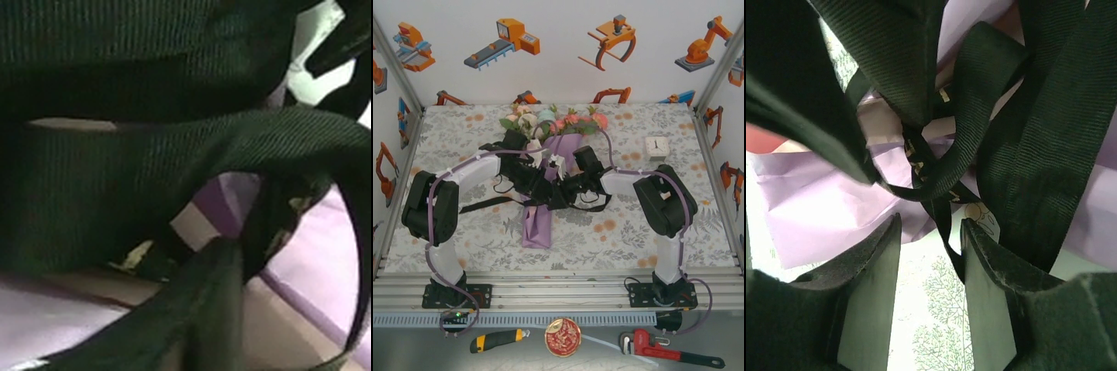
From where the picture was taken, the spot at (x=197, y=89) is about 0.135 meters away.
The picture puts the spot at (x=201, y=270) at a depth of 0.126 meters.
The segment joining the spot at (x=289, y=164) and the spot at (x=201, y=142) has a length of 0.021 meters.
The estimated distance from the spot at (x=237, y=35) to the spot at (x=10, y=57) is 0.042 meters.
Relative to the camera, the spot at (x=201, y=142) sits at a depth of 0.127 meters.
